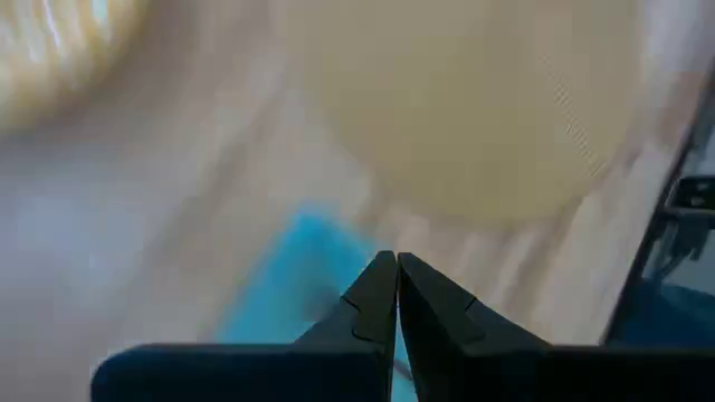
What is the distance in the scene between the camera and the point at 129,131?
176mm

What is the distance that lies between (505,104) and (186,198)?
0.23 m

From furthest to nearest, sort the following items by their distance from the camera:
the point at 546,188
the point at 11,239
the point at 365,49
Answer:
the point at 546,188
the point at 365,49
the point at 11,239

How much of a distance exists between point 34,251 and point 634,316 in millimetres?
457

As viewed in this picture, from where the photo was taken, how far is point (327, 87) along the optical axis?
8.48 inches

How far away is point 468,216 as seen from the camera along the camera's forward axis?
0.864 feet

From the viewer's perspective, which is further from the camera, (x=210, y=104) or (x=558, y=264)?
(x=558, y=264)

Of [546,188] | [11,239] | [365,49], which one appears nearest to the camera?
[11,239]

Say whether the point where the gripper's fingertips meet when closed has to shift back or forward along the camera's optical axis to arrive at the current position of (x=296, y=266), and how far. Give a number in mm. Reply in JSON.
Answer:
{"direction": "forward", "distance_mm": 99}

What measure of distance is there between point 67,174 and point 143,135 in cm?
3.7

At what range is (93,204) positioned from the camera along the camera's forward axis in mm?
172

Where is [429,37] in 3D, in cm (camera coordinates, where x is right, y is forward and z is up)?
(4.6, 24.1, 11.2)

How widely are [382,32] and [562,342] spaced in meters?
0.29

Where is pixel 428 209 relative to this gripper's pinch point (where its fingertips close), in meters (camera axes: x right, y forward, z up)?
(0.037, 0.139, 0.016)

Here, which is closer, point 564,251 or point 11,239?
point 11,239

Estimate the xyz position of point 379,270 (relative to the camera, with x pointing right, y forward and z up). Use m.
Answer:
(0.005, 0.088, -0.016)

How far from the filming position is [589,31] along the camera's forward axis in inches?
12.12

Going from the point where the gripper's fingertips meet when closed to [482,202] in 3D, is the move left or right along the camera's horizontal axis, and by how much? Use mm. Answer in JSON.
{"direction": "right", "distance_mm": 80}

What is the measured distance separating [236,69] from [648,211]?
40.1 centimetres

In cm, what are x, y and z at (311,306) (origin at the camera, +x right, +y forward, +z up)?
(-2.9, 21.6, -6.1)

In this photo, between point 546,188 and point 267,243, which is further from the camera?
point 546,188

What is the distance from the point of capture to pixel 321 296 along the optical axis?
21.9cm

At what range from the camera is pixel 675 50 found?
36.6 cm

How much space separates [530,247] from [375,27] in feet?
0.67

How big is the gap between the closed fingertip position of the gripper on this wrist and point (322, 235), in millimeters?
113

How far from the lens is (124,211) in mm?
177

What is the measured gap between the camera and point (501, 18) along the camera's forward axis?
26.5cm
